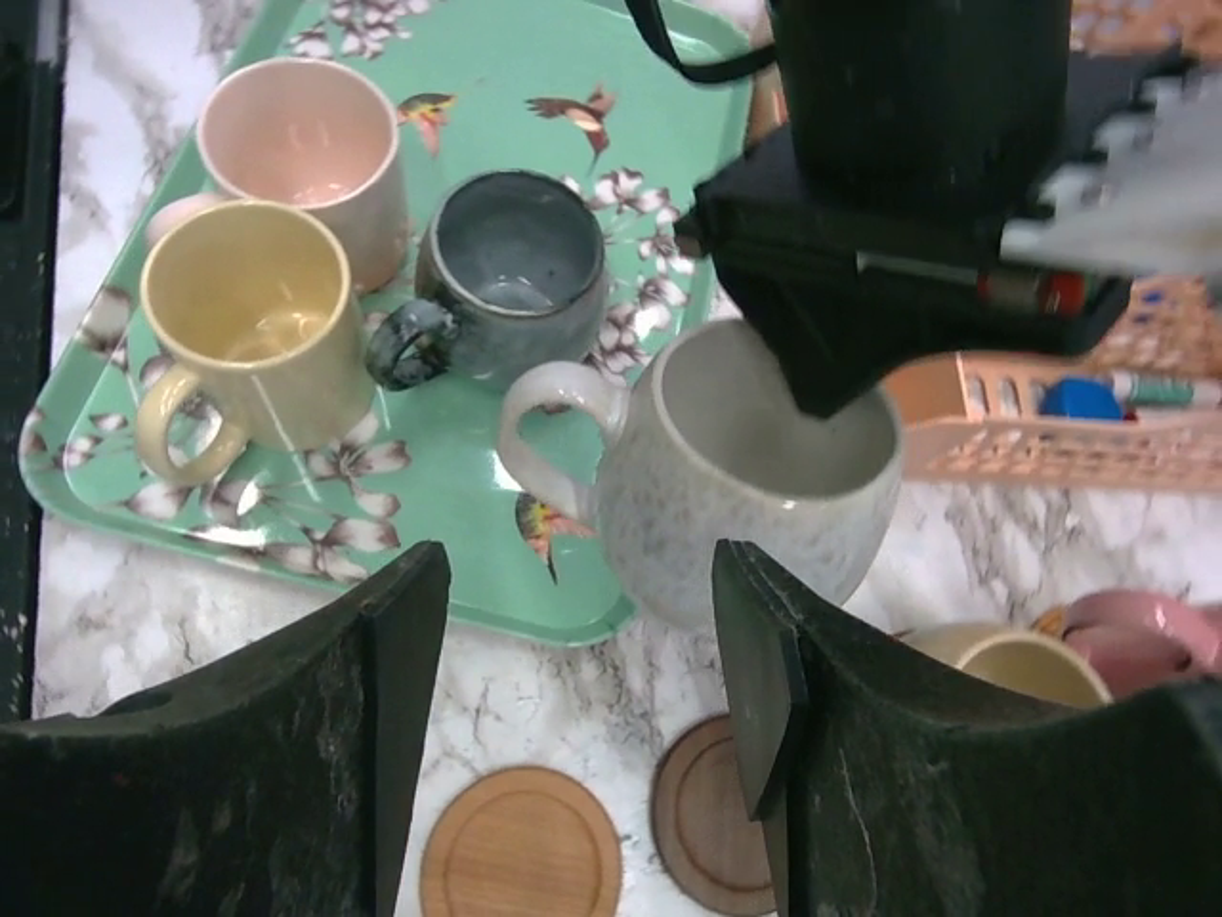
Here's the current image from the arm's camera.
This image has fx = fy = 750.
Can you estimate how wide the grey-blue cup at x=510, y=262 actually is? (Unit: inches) The grey-blue cup at x=510, y=262 is roughly 3.5 inches across.
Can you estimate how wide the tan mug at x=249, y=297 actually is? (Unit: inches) The tan mug at x=249, y=297 is roughly 2.9 inches across.
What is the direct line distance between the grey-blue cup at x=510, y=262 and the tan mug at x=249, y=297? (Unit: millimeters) A straight line from the grey-blue cup at x=510, y=262 to the tan mug at x=249, y=297 would be 132 millimeters long.
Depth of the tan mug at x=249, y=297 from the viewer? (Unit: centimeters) The tan mug at x=249, y=297 is at a depth of 35.9 centimeters.
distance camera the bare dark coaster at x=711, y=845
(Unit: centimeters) The camera is separated from the bare dark coaster at x=711, y=845 by 35.2 centimeters.
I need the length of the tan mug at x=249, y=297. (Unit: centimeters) The real-world length of the tan mug at x=249, y=297 comes to approximately 11.1 centimeters.
